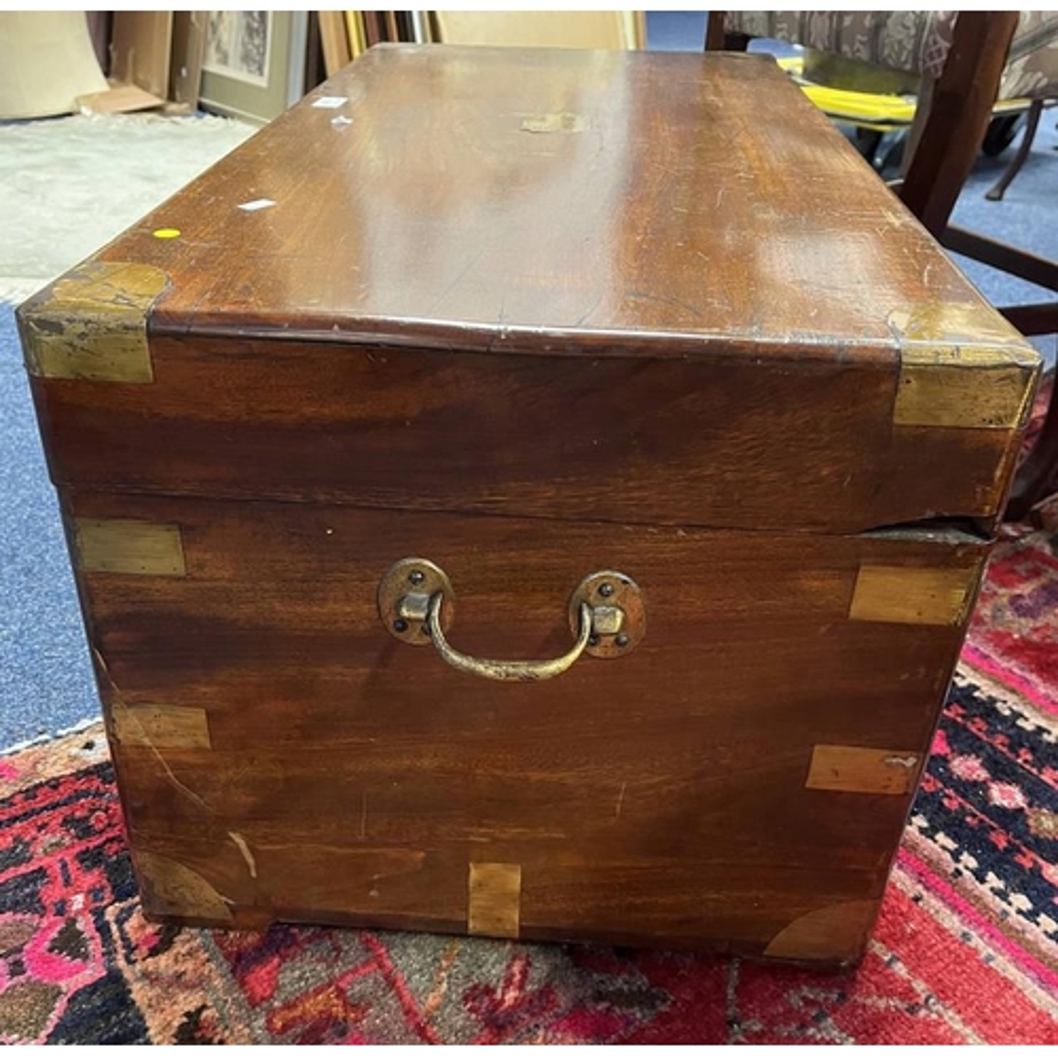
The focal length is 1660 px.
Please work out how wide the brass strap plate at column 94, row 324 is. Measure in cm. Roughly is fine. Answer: 7
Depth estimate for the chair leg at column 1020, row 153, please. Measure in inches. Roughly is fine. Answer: 96
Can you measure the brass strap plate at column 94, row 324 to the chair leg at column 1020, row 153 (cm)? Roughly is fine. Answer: 200
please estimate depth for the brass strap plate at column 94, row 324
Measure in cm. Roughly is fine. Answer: 72
